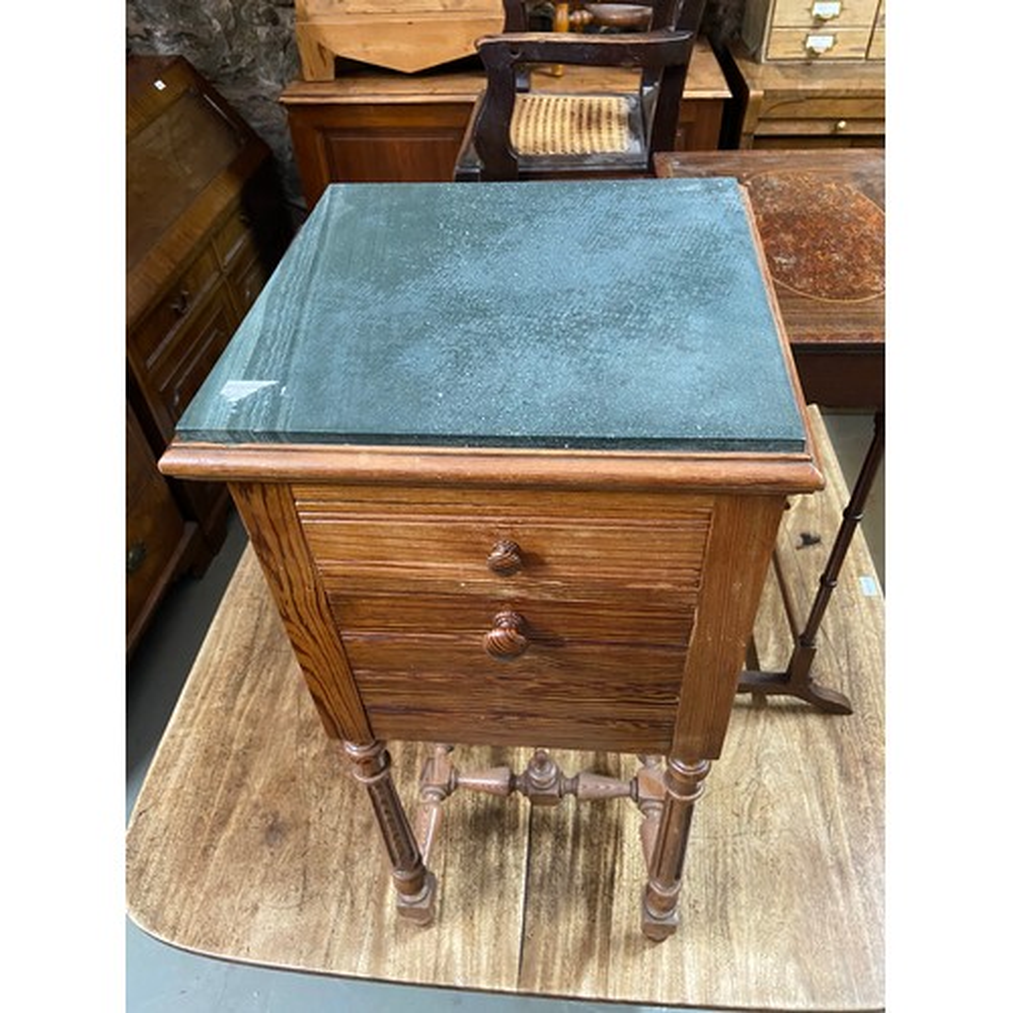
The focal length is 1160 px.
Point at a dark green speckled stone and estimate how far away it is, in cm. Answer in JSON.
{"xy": [513, 325], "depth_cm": 89.4}
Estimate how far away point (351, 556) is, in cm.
90.7
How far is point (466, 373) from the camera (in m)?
0.851
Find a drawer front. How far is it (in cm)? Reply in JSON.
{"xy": [511, 608], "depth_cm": 92.6}
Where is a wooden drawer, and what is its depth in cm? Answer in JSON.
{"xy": [537, 552], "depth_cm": 88.0}
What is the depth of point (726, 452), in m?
0.800
